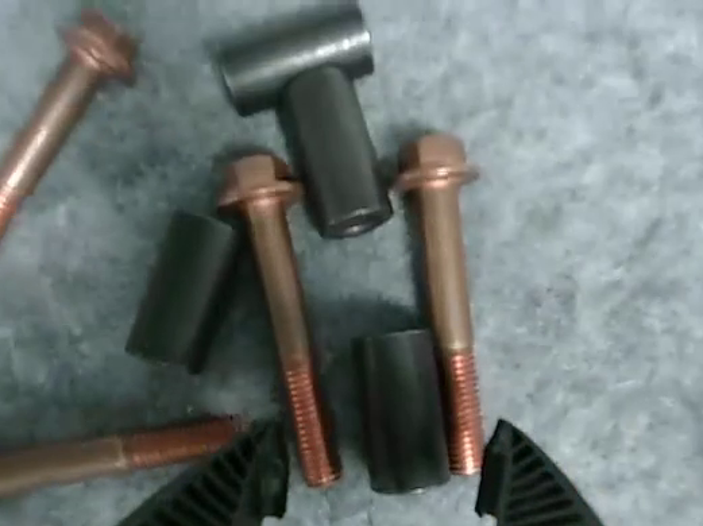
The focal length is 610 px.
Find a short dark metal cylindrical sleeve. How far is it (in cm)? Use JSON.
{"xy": [406, 441], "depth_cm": 12.8}
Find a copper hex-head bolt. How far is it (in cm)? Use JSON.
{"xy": [100, 47], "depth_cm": 14.0}
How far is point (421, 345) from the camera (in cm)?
13.0
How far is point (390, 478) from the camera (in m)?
0.13
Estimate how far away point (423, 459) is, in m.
0.13
